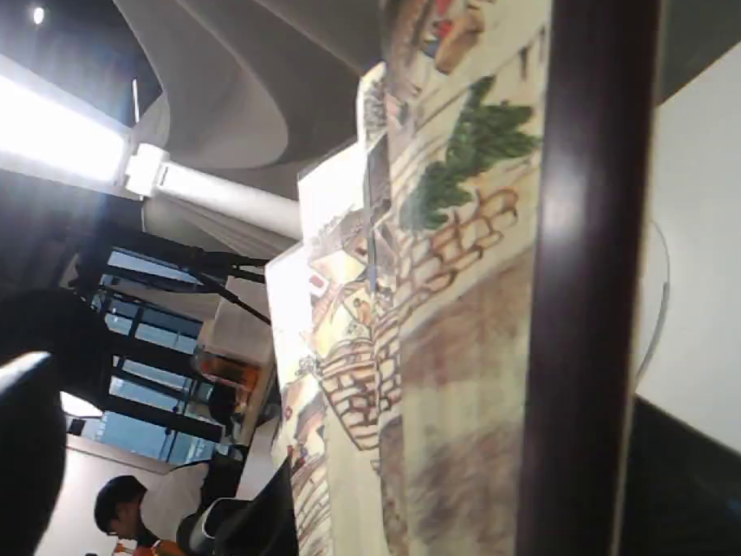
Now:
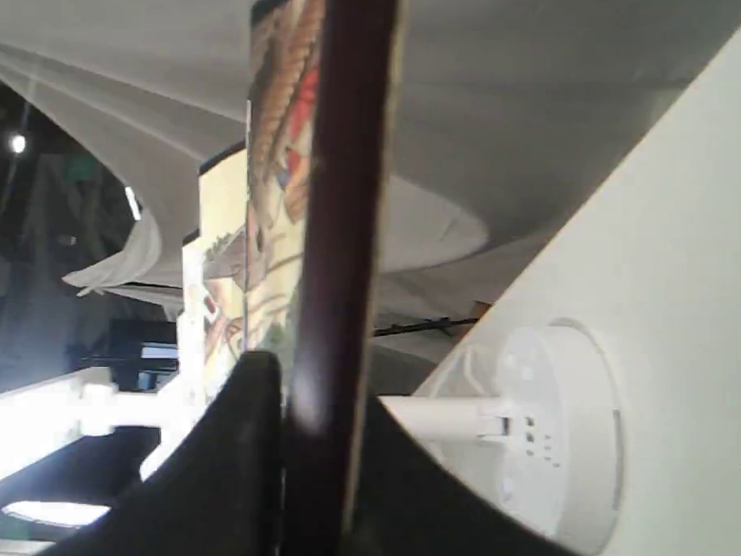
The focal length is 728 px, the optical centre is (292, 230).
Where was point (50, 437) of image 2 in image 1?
[101, 174]
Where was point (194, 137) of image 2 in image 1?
[229, 31]
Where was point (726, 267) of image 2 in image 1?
out of view
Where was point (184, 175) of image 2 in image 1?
hidden
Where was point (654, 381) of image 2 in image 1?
[720, 257]
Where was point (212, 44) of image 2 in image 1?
out of view
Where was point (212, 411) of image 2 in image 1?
on the gripper
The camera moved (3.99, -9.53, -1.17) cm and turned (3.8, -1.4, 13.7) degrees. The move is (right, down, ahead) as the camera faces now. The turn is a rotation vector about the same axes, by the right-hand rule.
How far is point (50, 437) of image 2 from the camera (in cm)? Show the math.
In image 1: (101, 174)
Lens distortion: small
Without the rotation = (101, 174) rotated by (-3.8, 1.4, -13.7) degrees = (118, 266)
Parallax in y = 266 - 437 = -171 px
Pixels from centre = 266 - 230 = 36 px
Depth = (focal length × move down - pixels from centre × move ahead) / parallax = (728 × (-9.53) - 36 × (-1.17)) / (-171) = (-6937.84 - (-42.12)) / (-171) = -6895.72 / (-171) = 40.3 cm
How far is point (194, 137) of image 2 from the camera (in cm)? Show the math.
In image 1: (229, 31)
Lens distortion: small
Without the rotation = (229, 31) rotated by (-3.8, 1.4, -13.7) degrees = (209, 100)
Parallax in y = 100 - 137 = -37 px
Pixels from centre = 100 - 230 = -130 px
Depth = (focal length × move down - pixels from centre × move ahead) / parallax = (728 × (-9.53) - (-130) × (-1.17)) / (-37) = (-6937.84 - 152.1) / (-37) = -7089.94 / (-37) = 191.6 cm
